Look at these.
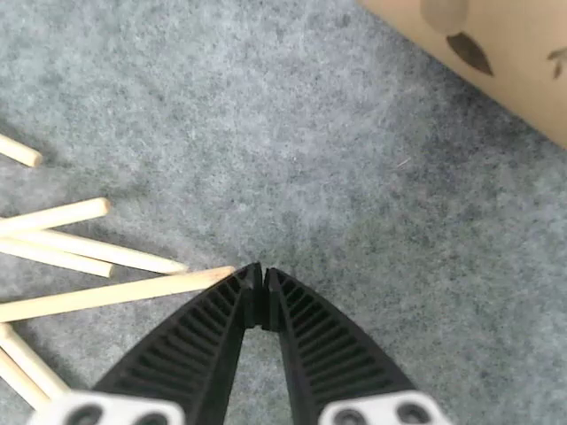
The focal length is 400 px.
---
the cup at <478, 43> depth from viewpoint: 9.8 centimeters
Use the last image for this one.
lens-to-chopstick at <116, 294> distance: 13.1 centimeters
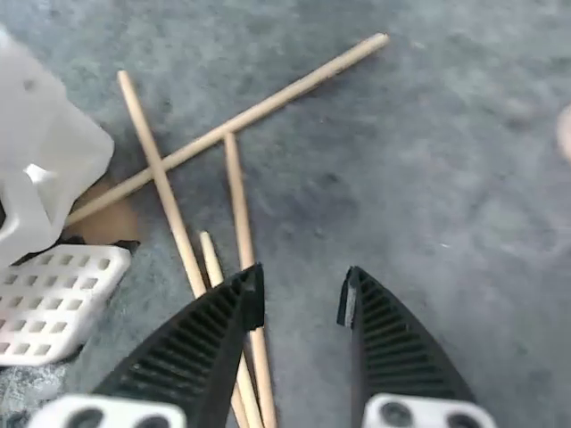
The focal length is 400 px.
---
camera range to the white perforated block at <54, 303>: 17.1 centimeters
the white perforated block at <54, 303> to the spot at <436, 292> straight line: 16.8 centimeters
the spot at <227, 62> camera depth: 21.2 centimeters
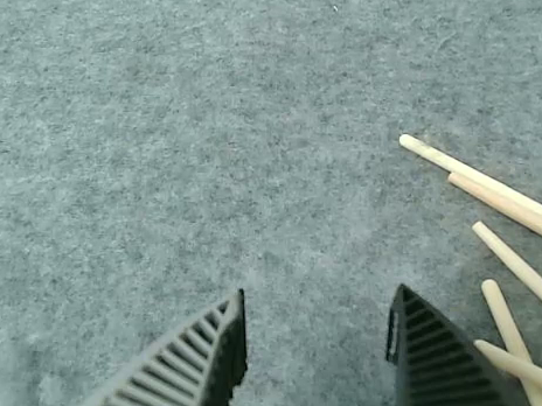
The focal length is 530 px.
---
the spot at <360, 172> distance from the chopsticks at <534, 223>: 6.5 centimeters
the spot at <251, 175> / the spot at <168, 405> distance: 12.8 centimeters
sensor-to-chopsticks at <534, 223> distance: 17.9 centimeters
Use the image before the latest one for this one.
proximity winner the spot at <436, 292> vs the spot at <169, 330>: the spot at <169, 330>
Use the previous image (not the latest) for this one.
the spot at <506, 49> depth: 21.3 centimeters
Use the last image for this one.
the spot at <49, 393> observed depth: 17.4 centimeters
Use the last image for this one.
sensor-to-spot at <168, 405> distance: 9.0 centimeters
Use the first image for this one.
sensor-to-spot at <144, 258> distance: 13.4 centimeters
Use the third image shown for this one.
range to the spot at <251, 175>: 20.9 centimeters
